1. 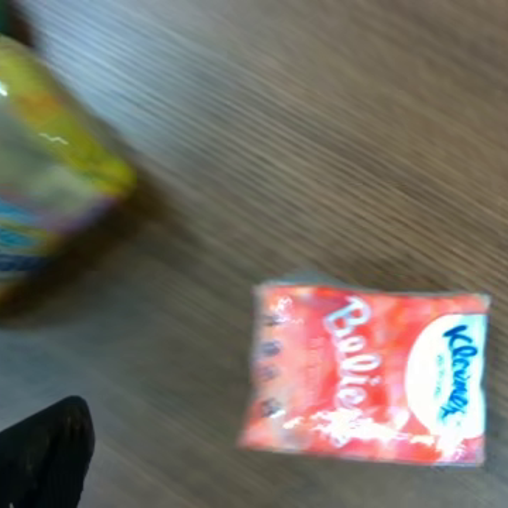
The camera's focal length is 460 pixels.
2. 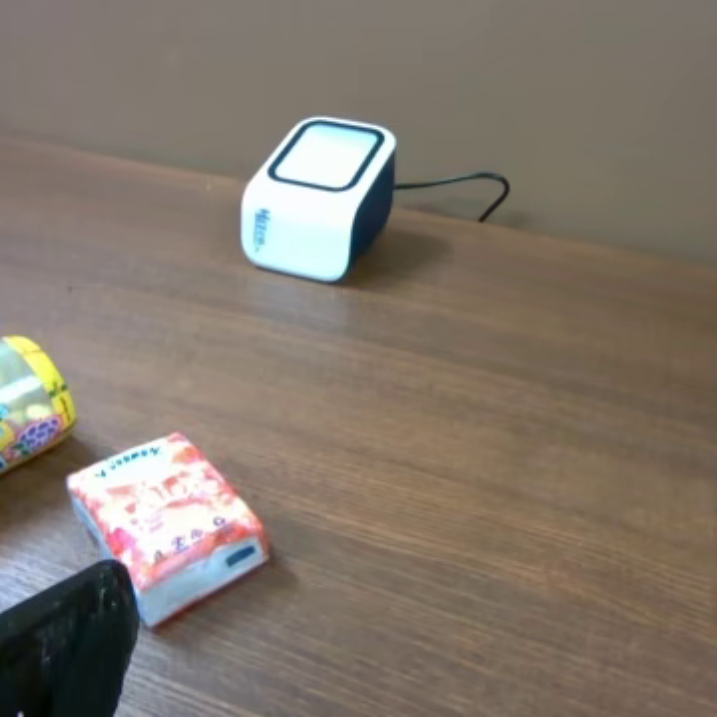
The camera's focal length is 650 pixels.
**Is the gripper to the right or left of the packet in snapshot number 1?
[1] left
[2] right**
[1] left

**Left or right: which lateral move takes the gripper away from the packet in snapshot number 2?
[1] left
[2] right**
[2] right

